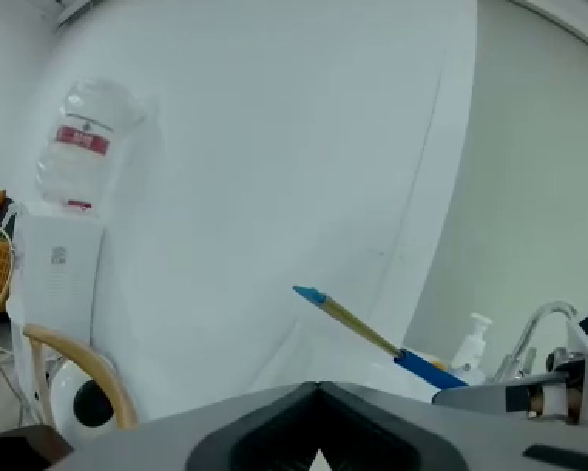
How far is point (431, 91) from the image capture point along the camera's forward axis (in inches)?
20.99

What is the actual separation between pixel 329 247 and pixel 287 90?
479 millimetres

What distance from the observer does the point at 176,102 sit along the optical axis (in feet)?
2.540

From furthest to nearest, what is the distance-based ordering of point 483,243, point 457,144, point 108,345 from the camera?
1. point 108,345
2. point 483,243
3. point 457,144

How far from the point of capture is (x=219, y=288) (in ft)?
2.043

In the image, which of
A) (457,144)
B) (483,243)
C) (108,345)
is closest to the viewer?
(457,144)

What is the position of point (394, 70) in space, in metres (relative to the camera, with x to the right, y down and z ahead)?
(0.269, -0.477, 0.570)

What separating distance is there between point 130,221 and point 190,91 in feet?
1.646

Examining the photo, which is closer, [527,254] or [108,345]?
[527,254]

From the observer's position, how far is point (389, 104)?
22.04 inches

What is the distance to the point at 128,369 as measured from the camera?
2.308 feet

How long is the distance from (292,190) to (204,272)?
1.097 feet

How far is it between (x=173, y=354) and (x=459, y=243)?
95.6cm

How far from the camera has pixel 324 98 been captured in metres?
0.613

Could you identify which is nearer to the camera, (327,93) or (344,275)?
(344,275)

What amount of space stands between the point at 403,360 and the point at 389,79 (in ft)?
2.287

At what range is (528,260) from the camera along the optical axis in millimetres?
529

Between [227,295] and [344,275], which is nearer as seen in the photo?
[344,275]

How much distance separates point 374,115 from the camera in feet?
1.860

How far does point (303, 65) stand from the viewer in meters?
0.649

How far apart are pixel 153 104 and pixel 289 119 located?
1.960ft

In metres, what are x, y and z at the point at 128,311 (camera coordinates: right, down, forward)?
(-0.596, 0.250, 0.720)

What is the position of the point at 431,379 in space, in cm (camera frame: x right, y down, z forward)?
(12.3, 12.6, 16.3)
